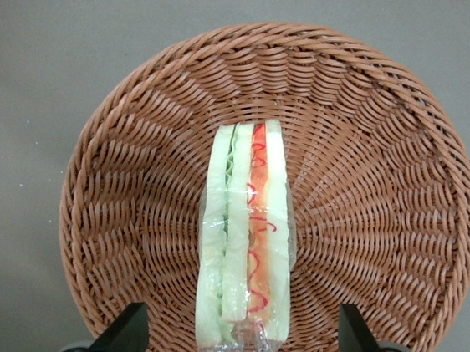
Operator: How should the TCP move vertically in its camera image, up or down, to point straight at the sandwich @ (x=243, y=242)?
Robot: up
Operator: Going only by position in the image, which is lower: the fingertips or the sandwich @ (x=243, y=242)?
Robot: the fingertips
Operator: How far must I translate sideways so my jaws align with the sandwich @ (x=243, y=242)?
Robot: left 0.2 centimeters
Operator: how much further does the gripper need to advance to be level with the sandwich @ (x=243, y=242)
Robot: 2.0 centimeters
